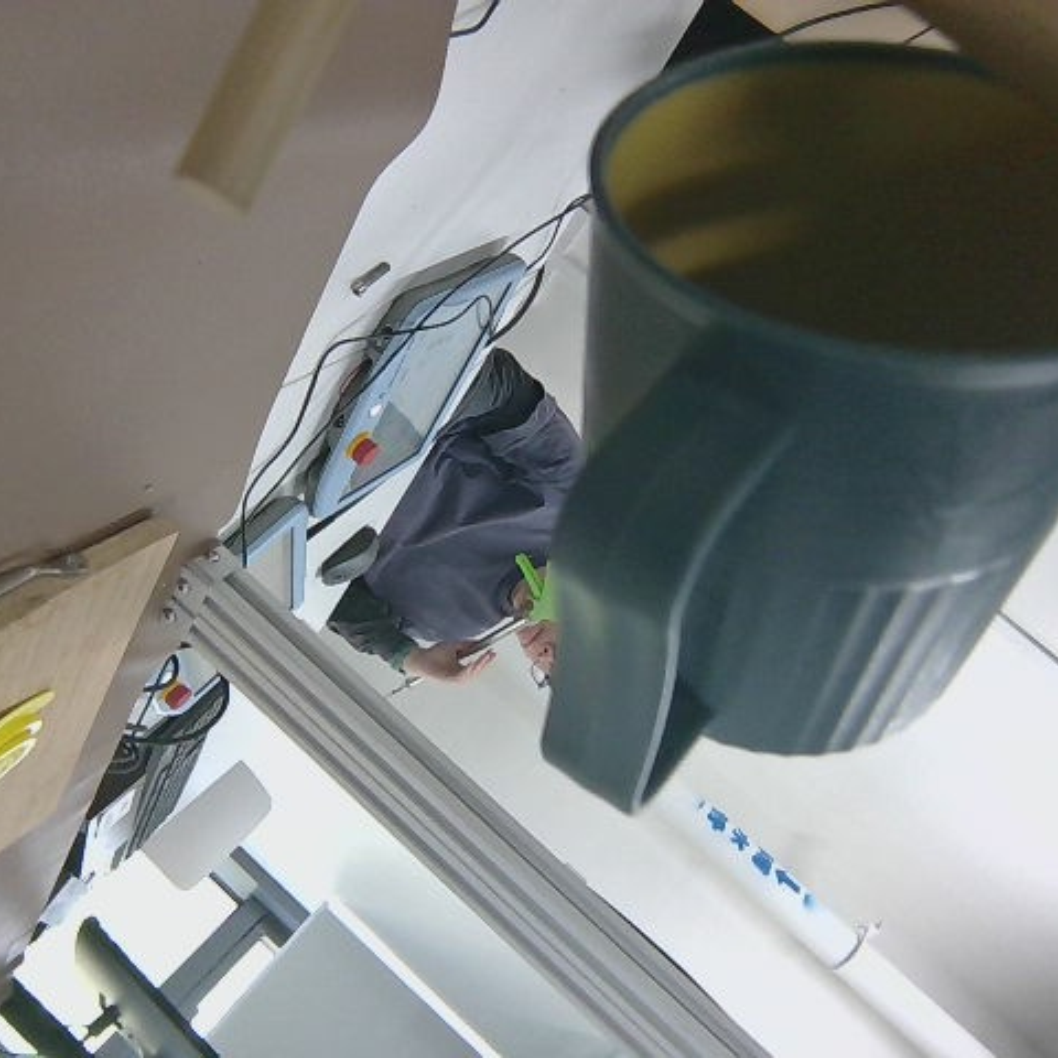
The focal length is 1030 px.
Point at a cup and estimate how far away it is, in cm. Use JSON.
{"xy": [924, 358], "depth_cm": 11.3}
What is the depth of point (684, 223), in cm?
15.4
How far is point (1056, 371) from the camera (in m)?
0.114
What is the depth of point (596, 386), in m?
0.154
